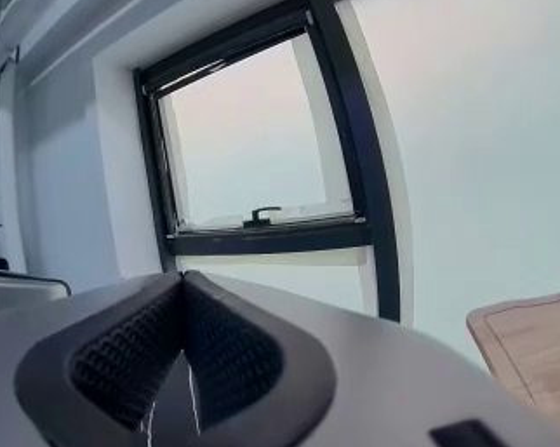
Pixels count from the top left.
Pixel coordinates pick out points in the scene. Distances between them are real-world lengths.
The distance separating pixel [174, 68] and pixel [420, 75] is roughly forty inches.
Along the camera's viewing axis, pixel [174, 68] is thirty-nine inches out.
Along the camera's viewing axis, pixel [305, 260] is forty-three inches out.
